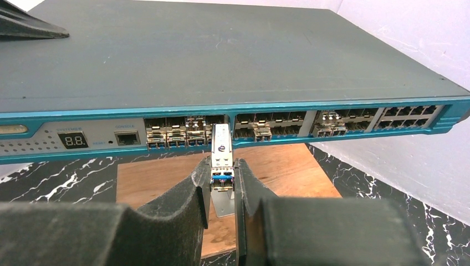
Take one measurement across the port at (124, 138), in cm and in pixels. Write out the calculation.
Physical size ≈ 1.5 cm
Edge pixels: (116, 138), (138, 138)
Size in pixels = 138 - 116 = 22 px
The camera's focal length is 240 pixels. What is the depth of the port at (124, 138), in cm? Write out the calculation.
Distance from the camera = focal length · physical size / size in pixels = 240 · 1.5 / 22 = 16.4 cm
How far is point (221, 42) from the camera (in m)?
0.261
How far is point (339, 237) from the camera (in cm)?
3.1
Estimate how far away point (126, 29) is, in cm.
26.6
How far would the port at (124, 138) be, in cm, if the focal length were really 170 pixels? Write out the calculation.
Distance from the camera = focal length · physical size / size in pixels = 170 · 1.5 / 22 = 11.6 cm
